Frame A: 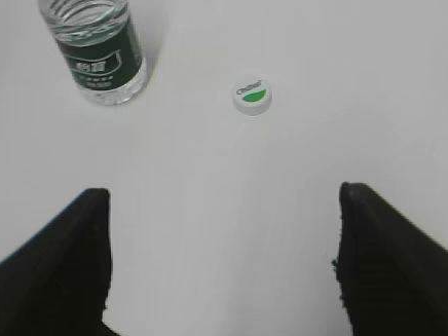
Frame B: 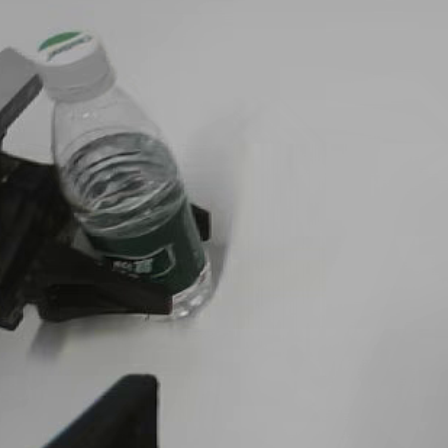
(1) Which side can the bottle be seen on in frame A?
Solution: left
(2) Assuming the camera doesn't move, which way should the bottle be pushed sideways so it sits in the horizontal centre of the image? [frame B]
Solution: right
